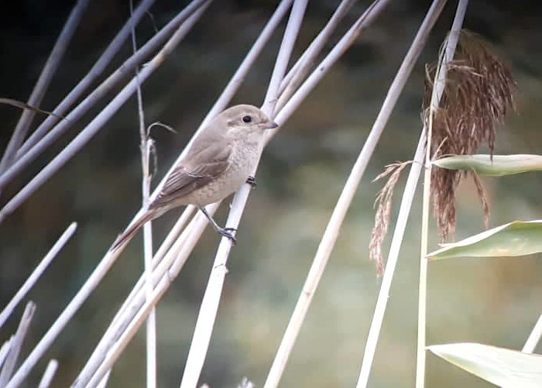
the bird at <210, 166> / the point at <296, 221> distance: 17.3 cm
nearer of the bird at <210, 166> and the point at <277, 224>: The bird at <210, 166>
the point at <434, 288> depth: 98.2 cm
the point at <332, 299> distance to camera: 98.3 cm
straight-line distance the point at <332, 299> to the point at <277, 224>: 8.3 cm
